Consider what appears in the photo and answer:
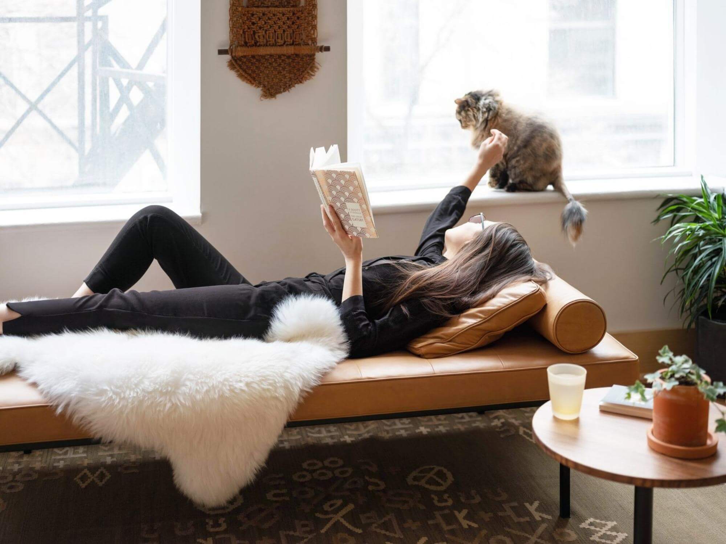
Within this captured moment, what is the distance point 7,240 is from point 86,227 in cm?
28

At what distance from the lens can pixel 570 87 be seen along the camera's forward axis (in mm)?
3289

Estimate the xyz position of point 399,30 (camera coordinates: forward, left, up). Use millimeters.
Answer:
(3111, -155, 1034)

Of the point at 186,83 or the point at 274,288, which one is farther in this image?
the point at 186,83

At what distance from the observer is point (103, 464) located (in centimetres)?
228

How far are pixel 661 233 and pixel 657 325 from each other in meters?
0.39

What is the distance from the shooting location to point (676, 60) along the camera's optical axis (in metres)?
3.31

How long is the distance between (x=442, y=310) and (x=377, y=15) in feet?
5.02

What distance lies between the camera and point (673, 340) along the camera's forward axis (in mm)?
3139

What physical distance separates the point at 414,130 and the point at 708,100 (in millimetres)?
1288

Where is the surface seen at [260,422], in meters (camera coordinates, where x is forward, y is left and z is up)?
(1.84, 0.26, -0.38)

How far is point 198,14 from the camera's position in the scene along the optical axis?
261 cm

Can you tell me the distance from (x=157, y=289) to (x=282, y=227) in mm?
542

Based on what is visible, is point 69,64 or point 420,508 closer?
point 420,508

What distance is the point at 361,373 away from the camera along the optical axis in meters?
1.99

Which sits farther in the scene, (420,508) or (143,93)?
(143,93)

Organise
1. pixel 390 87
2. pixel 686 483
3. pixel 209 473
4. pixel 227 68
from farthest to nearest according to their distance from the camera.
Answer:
pixel 390 87 → pixel 227 68 → pixel 209 473 → pixel 686 483

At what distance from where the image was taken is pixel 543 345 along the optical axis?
2154 millimetres

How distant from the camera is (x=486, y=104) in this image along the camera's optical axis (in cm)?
288

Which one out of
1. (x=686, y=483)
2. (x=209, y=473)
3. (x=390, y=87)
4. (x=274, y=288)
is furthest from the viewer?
(x=390, y=87)

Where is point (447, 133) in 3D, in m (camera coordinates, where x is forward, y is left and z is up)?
(3.22, -0.38, 0.61)

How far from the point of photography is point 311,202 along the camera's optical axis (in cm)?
279

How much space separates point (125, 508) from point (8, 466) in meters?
0.50
